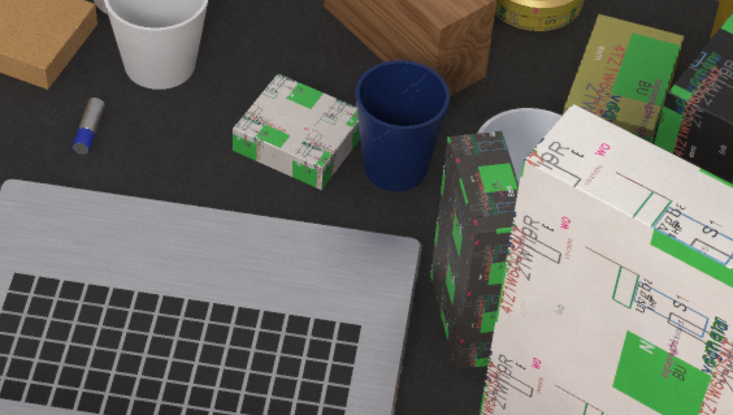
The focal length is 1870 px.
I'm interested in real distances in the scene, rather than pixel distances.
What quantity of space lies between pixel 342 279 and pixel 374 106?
0.496 ft

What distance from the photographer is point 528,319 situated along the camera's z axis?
1.17 m

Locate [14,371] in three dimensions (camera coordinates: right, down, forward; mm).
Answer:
(-252, 118, 1335)

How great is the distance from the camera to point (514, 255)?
113.9 cm

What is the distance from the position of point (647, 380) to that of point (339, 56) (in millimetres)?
527

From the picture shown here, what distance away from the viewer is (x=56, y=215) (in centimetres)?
143.1

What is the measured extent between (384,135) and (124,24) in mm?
230

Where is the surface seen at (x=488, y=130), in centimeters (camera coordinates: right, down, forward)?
(9.6, -6.1, 148.2)

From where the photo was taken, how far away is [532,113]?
58.73 inches

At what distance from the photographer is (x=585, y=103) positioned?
149.8 cm

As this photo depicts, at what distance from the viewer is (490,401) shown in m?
1.26

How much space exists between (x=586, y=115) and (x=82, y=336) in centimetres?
44.7

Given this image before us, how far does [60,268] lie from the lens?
4.587 feet

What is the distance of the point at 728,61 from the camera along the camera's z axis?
1.32 m
